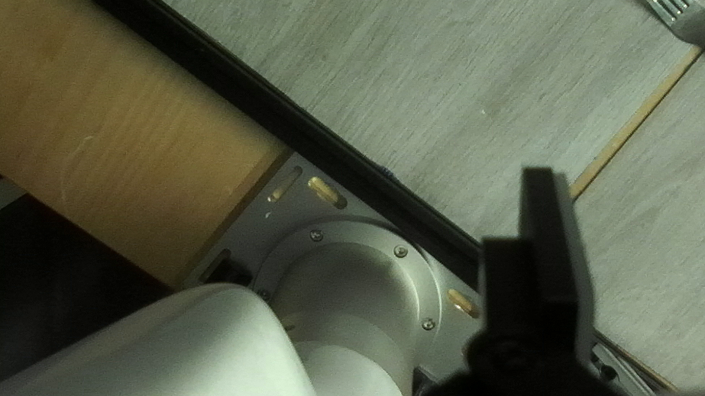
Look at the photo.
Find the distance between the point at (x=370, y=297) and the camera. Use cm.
Approx. 44 cm
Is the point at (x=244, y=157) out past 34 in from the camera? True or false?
False
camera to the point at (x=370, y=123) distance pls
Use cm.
Approx. 53 cm
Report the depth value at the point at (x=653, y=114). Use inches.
Approx. 20 in
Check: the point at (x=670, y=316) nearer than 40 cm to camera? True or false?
False
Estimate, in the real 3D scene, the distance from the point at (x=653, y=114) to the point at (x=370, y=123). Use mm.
Approx. 182 mm
